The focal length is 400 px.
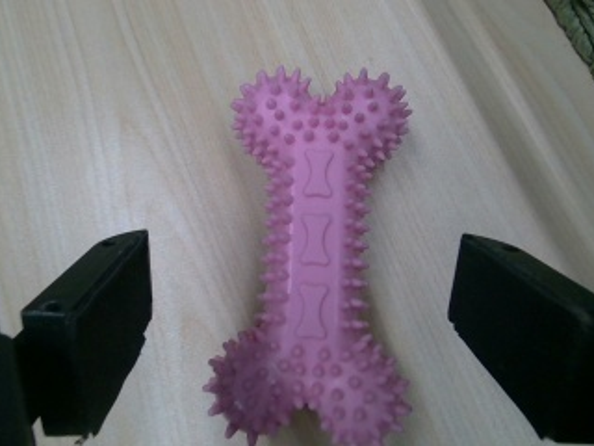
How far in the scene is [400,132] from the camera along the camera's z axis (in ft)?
0.452

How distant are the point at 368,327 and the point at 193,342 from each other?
62 mm

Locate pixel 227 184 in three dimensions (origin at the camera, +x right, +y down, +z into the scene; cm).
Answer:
(-2.7, -1.5, 15.3)

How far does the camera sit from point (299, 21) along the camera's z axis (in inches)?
6.62

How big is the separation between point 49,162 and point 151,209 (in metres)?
0.049

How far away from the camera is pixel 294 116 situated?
13.2cm

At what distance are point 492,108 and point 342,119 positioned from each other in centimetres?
6.6

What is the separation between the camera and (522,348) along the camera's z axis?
0.079 m

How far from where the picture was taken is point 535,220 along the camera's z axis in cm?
15.0

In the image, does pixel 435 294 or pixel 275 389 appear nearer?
pixel 275 389

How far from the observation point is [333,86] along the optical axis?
162 millimetres

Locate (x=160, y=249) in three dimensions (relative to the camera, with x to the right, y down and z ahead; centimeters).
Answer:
(-5.1, 1.0, 14.8)

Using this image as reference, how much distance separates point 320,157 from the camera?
0.129m

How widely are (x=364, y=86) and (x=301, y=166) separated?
0.110 feet

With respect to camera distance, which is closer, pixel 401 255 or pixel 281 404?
pixel 281 404

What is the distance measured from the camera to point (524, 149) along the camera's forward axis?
0.511 feet

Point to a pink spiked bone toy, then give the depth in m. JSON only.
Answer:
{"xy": [314, 259], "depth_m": 0.120}
